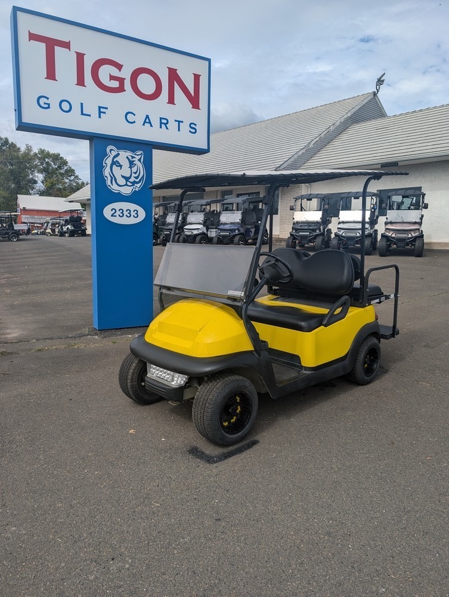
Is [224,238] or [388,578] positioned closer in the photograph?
[388,578]

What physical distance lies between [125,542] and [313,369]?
2.09 m

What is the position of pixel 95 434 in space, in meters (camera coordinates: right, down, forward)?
(-0.95, 1.01, 3.28)

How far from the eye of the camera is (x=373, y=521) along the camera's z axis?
7.75 ft

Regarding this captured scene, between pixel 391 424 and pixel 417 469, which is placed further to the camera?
pixel 391 424

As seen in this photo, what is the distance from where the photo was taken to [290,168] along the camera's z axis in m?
20.5

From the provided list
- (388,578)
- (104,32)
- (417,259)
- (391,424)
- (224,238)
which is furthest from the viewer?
(224,238)

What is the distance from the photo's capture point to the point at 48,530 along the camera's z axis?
2.28 meters

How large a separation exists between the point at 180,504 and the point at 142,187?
15.3ft

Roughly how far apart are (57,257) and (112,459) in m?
16.8

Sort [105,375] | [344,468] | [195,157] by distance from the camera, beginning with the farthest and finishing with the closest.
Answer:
[195,157] > [105,375] > [344,468]

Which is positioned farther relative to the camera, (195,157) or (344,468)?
(195,157)

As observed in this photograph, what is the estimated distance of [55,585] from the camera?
1935mm

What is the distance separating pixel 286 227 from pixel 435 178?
7.17 m

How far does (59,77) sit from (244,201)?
14887mm

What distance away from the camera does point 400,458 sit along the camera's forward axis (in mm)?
2980

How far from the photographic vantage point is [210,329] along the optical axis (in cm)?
312

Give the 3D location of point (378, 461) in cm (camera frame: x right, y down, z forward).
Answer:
(102, 108, 294)

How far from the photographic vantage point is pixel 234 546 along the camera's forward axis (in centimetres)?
219

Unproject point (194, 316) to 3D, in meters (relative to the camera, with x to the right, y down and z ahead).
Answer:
(-0.23, 0.14, 3.31)

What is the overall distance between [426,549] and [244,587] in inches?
36.2

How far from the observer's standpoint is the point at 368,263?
46.3ft

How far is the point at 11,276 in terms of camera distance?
1263 centimetres
